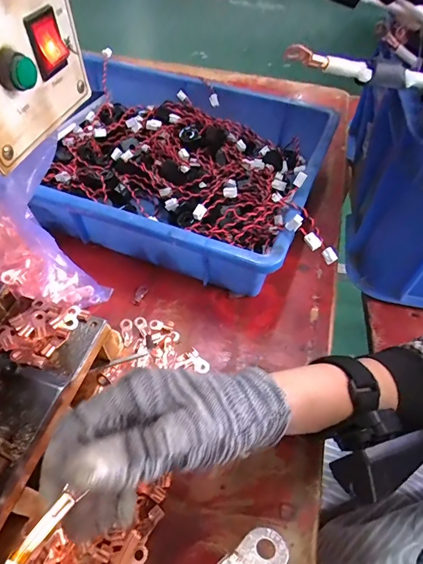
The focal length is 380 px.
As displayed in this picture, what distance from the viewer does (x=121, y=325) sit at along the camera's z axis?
0.373m

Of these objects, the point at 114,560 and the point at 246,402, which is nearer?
the point at 246,402

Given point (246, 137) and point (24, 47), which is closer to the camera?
point (24, 47)

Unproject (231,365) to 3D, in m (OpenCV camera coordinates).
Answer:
(0.019, 0.077, 0.348)

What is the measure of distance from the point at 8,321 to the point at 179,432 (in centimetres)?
19.5

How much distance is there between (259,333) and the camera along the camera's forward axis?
37.0 cm

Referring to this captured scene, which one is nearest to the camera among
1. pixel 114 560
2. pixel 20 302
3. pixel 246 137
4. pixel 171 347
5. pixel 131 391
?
pixel 131 391

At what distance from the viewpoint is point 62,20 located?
223mm

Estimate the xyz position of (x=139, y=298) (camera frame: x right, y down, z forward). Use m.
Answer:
(-0.075, 0.017, 0.391)

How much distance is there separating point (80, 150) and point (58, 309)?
267mm

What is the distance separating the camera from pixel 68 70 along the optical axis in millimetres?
239

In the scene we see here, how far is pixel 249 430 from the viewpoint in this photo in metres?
0.198

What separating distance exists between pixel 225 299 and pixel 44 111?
0.780 ft

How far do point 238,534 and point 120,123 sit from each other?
0.473 meters

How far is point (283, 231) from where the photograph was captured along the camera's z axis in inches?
13.52

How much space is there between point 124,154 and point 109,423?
374mm

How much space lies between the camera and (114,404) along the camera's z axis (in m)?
0.191

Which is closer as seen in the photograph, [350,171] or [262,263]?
[262,263]

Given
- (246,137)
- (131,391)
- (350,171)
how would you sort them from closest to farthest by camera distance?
1. (131,391)
2. (246,137)
3. (350,171)

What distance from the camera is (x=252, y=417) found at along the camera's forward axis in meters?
0.201

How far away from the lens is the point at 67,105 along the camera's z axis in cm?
24.8

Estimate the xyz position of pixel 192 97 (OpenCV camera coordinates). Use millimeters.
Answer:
(-26, -259, 530)

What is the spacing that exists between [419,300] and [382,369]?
0.200 m
